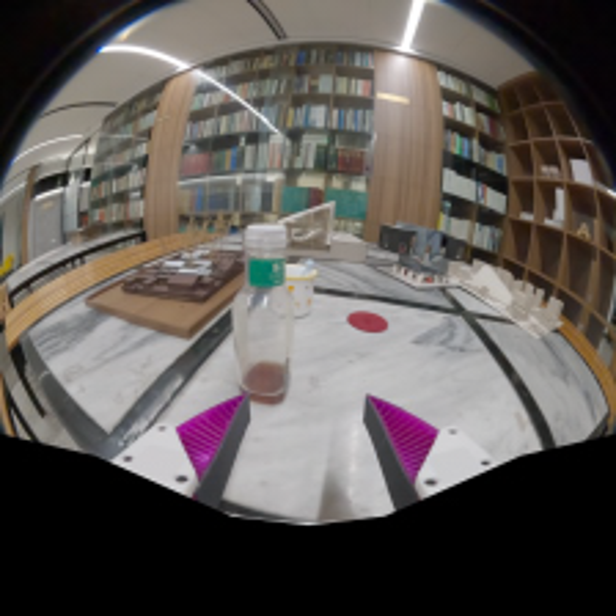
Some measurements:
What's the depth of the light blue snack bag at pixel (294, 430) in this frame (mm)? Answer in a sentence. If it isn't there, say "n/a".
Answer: n/a
flat red disc visible?
Answer: Yep.
Where in the image do you see the white marbled table, and how far from the camera (in mm)? If it isn't there, say "n/a".
Answer: (345, 386), 324 mm
depth from camera for the point at (284, 460)
Report lengths in mm. Tell me briefly.
Answer: Roughly 208 mm.
Find a wooden tray. Give the pixel, then the depth in mm. If it isn't there, say "n/a".
Answer: (174, 314), 430 mm
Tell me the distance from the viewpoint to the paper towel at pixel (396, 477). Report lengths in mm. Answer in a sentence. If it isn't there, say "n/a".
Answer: n/a
From where the camera stands, is the point at (185, 466) or the point at (114, 389) closer? Answer in a sentence.
Answer: It looks like the point at (185, 466) is nearer.
